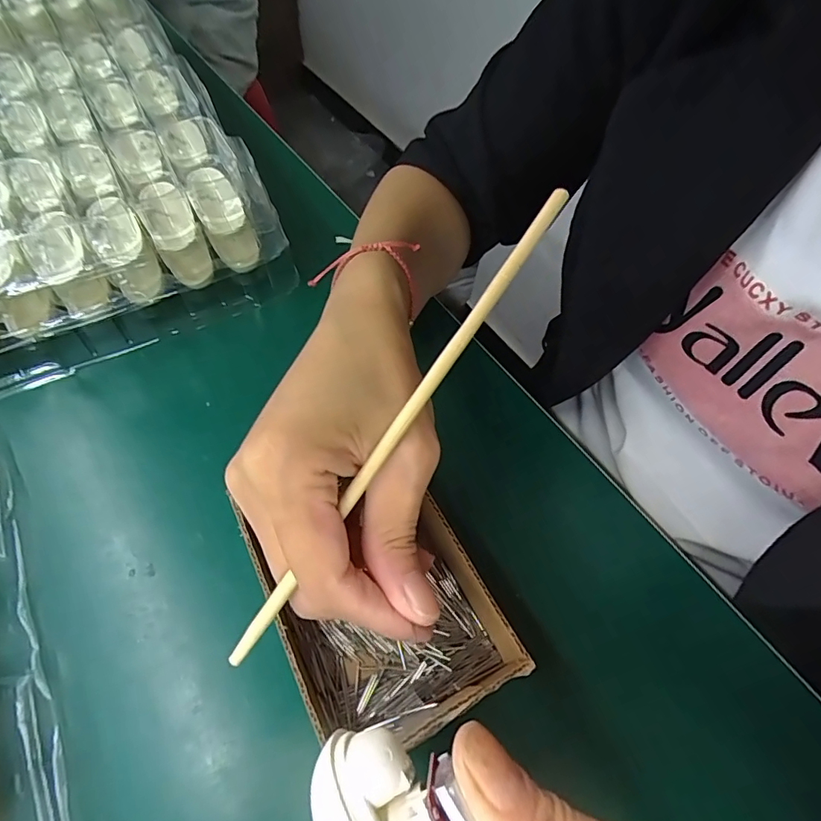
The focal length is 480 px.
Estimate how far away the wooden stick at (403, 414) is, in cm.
16.0
